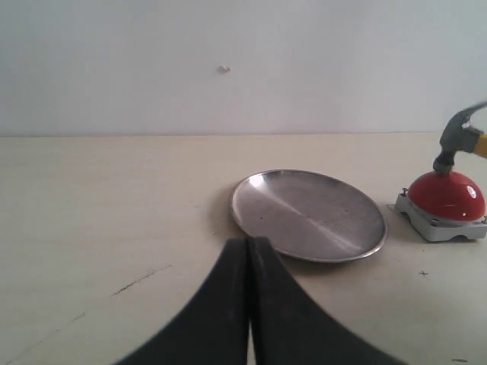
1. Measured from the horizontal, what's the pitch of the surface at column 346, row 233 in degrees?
5 deg
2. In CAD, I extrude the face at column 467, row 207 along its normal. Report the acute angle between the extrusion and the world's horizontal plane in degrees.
26 deg
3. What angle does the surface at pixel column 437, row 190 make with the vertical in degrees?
50 deg
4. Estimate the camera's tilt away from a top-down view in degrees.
60 deg
